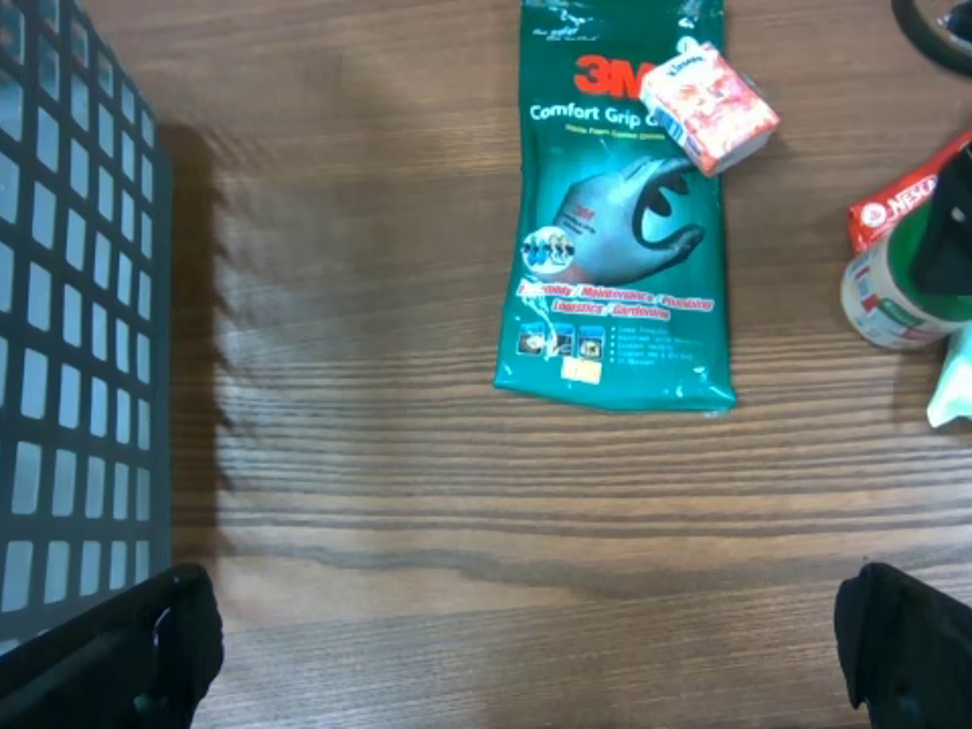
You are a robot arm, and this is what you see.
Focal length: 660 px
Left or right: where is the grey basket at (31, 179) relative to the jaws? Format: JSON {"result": "left"}
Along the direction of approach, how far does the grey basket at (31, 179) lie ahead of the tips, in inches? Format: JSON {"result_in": 7.8}
